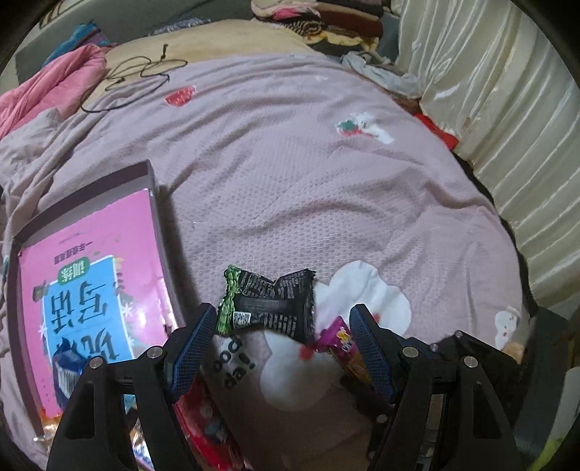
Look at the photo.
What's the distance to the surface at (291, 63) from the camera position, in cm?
Close to 38.5 cm.
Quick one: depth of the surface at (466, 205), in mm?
It's about 251 mm away.
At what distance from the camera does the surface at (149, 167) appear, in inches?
It's 6.7 in away.
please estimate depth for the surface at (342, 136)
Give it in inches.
About 10.1 in.
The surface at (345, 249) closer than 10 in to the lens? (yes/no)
Yes
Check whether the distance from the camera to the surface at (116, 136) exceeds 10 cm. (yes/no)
Yes
